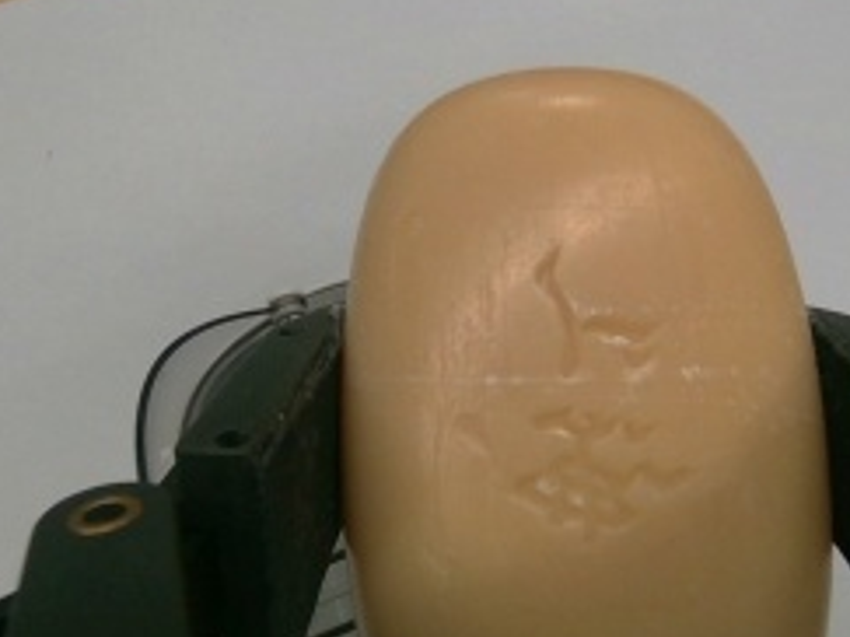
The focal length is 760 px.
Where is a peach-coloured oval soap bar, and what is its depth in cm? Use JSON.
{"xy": [589, 467], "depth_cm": 7.6}
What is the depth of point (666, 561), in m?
0.074
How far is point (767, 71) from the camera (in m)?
0.293
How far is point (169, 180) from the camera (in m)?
0.275
